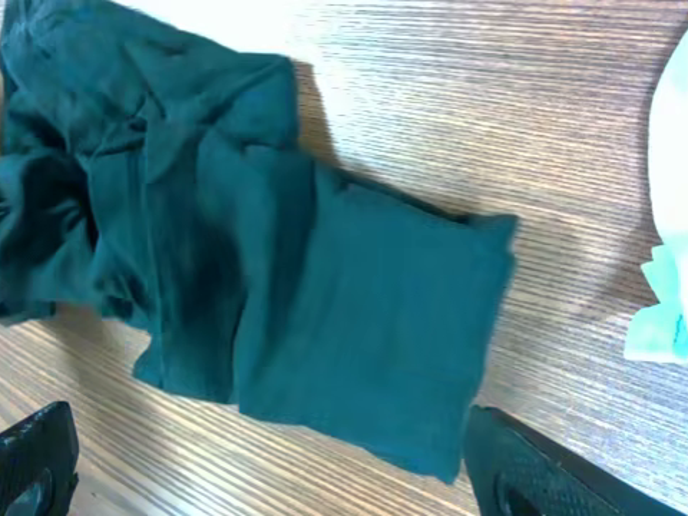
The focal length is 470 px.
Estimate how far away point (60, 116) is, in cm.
31.1
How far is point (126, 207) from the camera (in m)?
0.279
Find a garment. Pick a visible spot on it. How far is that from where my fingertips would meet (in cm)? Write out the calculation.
Where the fingertips would meet: pixel (279, 427), depth ≈ 9.5 cm
Garment: pixel (311, 293), depth ≈ 25.7 cm
Forward = object depth − fingertip depth = 25.7 − 9.5 = 16.2 cm
Right of the fingertips ≈ 1.7 cm
Down from the fingertips ≈ -1.5 cm
Total distance = √(forward² + right² + down²) = √(16.2² + 1.7² + (-1.5)²) = 16.4 cm
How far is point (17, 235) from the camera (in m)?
0.313
